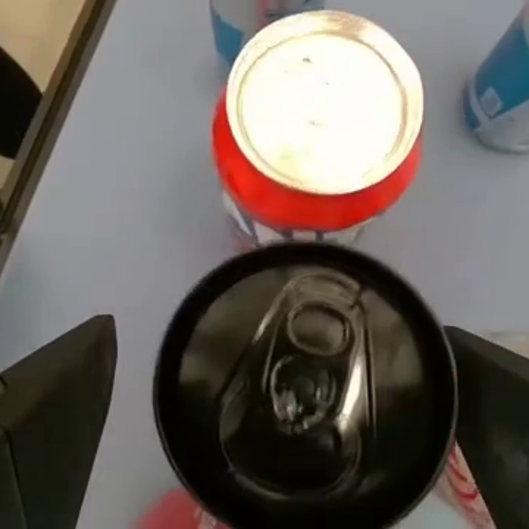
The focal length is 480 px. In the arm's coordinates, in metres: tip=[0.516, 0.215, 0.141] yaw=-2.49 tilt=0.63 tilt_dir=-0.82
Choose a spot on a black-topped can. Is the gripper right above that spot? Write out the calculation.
Black-topped can: pixel (306, 385)
Going straight down, the gripper lands at: (285, 347)
Error right in the picture ≈ 0.003 m
Error up in the picture ≈ -0.009 m
Picture right, in the arm's axes = (cos(yaw), sin(yaw)) = (cos(-2.49), sin(-2.49)) = (-0.795, -0.606)
Picture up, in the arm's axes = (-sin(yaw), cos(yaw)) = (0.606, -0.795)
Move = error right × picture right + error up × picture up = 0.003 × (-0.795, -0.606) + (-0.009) × (0.606, -0.795) = (-0.008, 0.005) m
Goal = tip + move = (0.516, 0.215) + (-0.008, 0.005) = (0.508, 0.220) m
Distance to move = √((-0.008)² + 0.005²) = 0.009 m
Lined up (within 0.02 m)? 0.009 < 0.02, so yes
